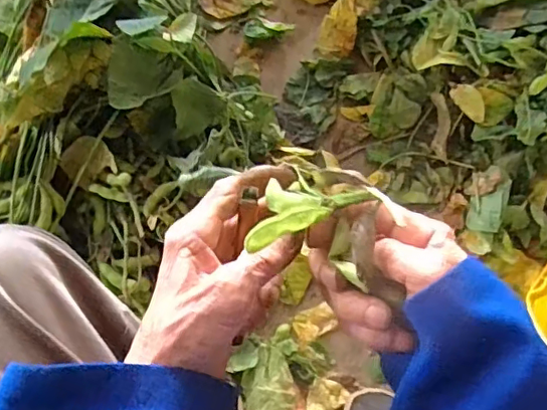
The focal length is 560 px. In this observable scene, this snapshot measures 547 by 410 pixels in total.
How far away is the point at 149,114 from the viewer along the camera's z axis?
635mm

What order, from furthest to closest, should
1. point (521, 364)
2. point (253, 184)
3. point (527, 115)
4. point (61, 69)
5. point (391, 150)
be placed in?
point (391, 150) > point (527, 115) > point (61, 69) > point (253, 184) > point (521, 364)

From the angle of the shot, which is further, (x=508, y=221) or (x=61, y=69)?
(x=508, y=221)

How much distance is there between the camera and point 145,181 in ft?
2.117

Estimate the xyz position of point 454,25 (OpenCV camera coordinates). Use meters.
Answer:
(0.224, -0.222, 0.706)

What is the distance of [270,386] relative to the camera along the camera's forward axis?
2.064ft

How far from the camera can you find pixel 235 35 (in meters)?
0.801

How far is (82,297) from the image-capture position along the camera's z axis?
0.342 m

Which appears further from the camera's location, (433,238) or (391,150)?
(391,150)

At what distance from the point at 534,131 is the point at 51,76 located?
0.543m

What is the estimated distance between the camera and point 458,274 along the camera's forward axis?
0.273 m

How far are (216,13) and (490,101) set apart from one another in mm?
392

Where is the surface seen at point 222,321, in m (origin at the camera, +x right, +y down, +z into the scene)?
(-0.026, 0.060, 0.292)

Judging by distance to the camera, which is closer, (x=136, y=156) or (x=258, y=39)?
(x=136, y=156)

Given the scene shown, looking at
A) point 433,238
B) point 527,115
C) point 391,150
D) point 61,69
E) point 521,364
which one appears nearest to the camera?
point 521,364

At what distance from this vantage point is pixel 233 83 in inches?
29.40

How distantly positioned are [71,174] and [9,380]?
14.74 inches

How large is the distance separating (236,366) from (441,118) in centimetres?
39.2

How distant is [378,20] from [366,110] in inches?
4.86

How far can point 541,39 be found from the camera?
678mm

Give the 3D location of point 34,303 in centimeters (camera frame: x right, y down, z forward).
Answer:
(-13.6, 5.6, 31.6)

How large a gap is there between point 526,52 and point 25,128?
0.576m

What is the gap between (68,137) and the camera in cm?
62.1
